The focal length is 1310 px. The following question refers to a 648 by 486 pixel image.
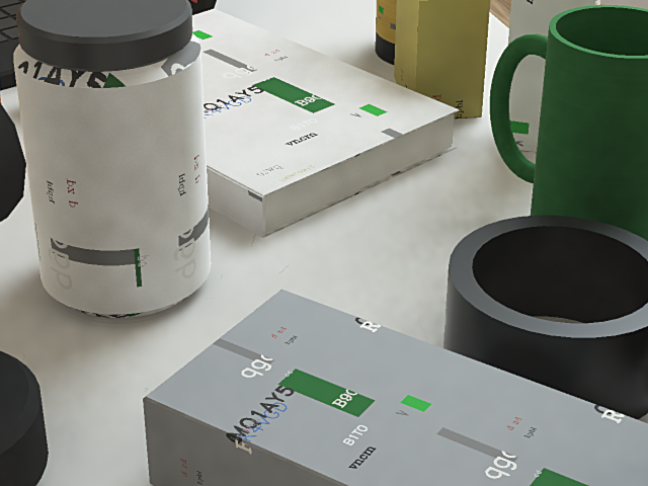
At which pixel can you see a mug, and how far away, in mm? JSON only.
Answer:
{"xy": [601, 114], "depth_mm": 581}

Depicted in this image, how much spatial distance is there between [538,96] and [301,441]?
332 mm

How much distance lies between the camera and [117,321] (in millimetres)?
593

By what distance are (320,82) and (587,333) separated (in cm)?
30.9

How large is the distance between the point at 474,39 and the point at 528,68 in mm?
50

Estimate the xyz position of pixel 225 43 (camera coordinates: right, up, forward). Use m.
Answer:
(-0.062, 0.125, 0.815)

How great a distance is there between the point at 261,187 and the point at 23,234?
0.12 metres

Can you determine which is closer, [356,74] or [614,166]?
[614,166]

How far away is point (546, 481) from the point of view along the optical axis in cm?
43.8

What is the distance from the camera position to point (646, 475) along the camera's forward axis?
0.44m

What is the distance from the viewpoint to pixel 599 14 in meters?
0.62

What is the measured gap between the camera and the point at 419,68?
75.7 centimetres

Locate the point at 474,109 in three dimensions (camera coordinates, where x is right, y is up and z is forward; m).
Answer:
(0.090, 0.079, 0.776)

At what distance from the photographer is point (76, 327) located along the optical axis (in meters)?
0.59

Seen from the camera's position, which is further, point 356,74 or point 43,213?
point 356,74

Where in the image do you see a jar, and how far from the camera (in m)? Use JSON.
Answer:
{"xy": [114, 152], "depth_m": 0.546}

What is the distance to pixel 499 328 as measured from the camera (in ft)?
1.68

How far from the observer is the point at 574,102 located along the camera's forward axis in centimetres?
58.5
